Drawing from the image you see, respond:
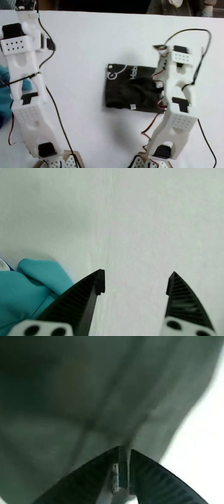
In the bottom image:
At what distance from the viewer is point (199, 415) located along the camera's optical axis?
0.135 m

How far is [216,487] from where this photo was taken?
0.162 metres

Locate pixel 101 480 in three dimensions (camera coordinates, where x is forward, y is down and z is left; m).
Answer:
(0.110, 0.023, 0.004)

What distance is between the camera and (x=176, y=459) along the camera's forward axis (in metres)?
0.154

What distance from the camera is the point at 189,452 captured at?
149mm

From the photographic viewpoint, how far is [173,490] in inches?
3.99

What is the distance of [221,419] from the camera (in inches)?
5.26

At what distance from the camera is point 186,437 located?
5.65 inches

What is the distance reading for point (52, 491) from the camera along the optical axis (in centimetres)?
10.4

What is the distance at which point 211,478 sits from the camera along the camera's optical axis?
0.158 metres
